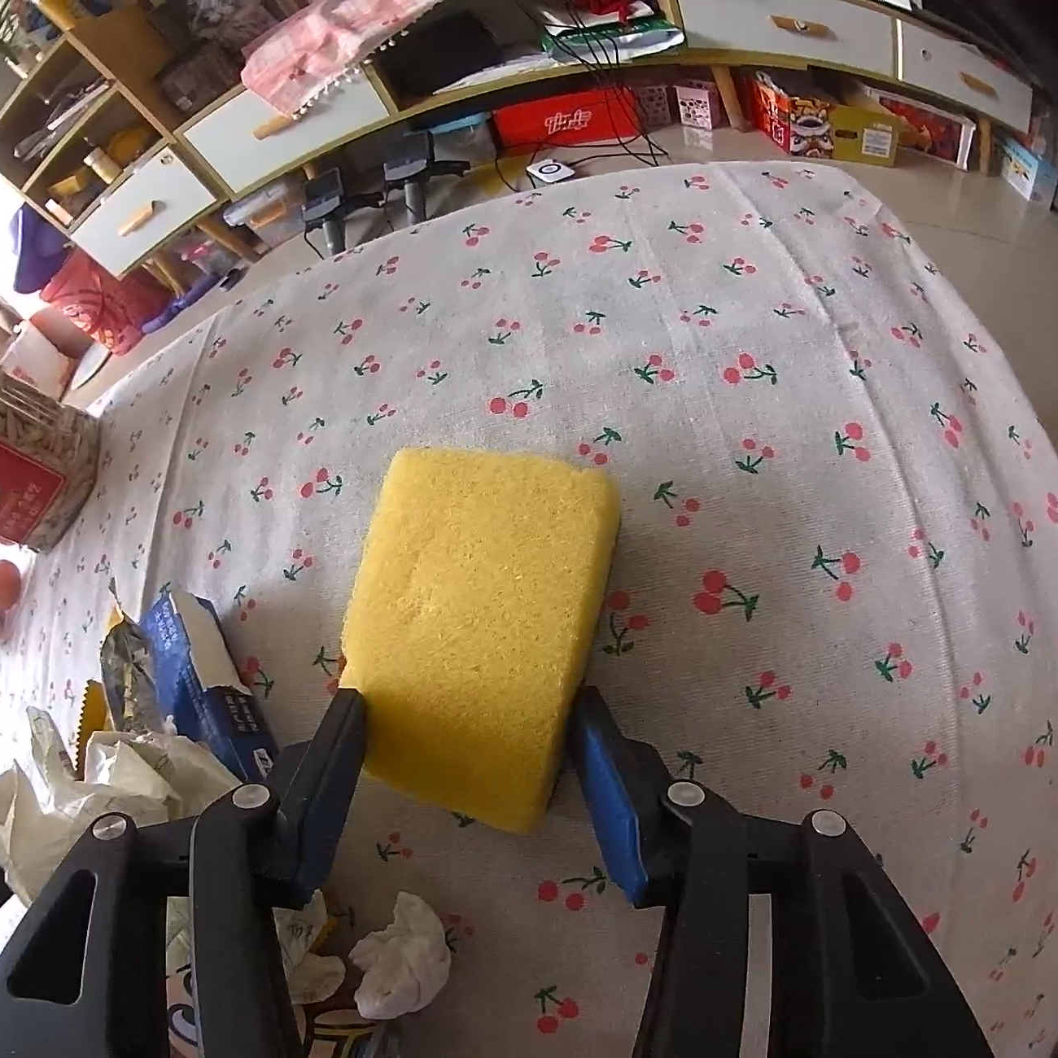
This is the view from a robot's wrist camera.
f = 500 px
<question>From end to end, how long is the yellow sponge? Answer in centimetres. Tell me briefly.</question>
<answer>Estimated 8.7 centimeters.</answer>
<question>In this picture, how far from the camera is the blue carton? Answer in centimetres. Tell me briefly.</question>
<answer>Approximately 14.8 centimeters.</answer>
